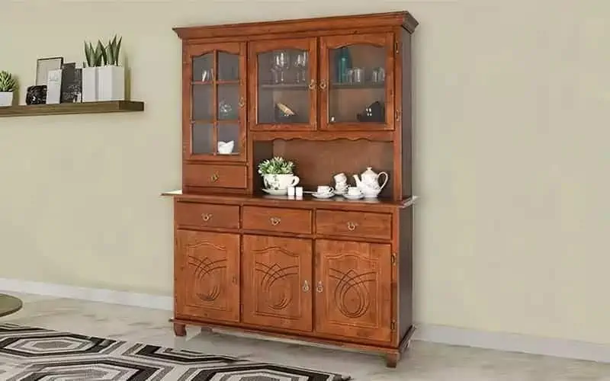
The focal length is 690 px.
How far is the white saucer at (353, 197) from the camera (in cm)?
374.2
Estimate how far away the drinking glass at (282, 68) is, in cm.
384.2
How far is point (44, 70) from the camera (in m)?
4.914
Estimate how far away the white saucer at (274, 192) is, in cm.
394.1
